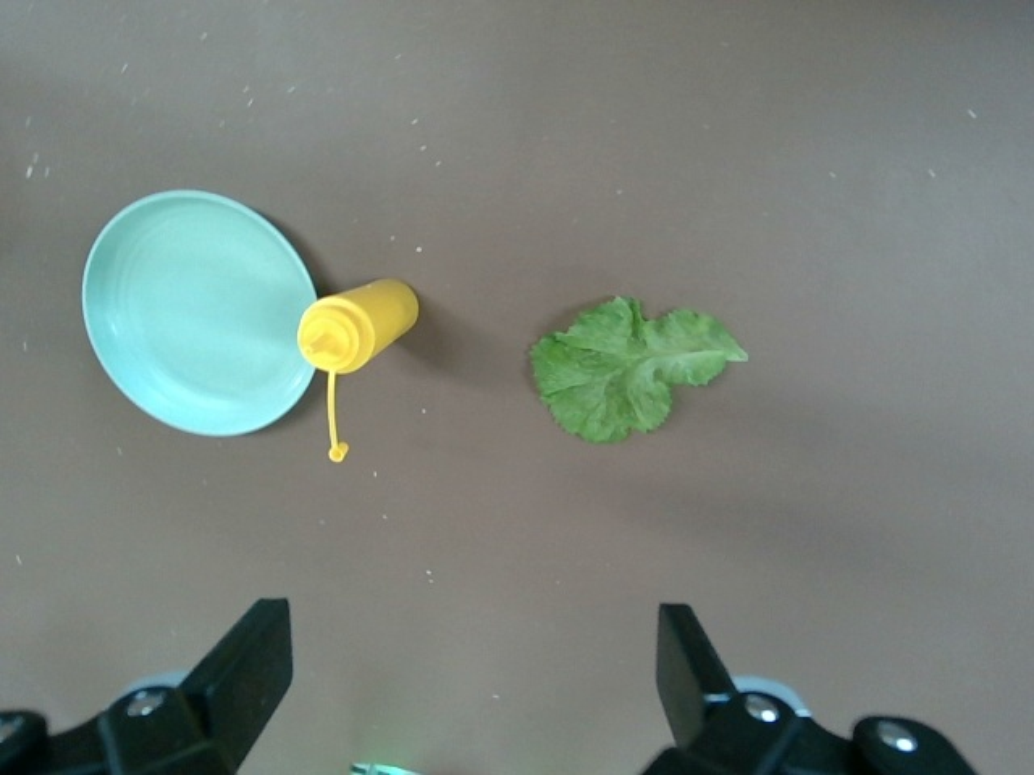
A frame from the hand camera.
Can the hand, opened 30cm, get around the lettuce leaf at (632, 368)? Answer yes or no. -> Yes.
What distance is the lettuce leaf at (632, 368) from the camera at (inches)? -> 20.0in.
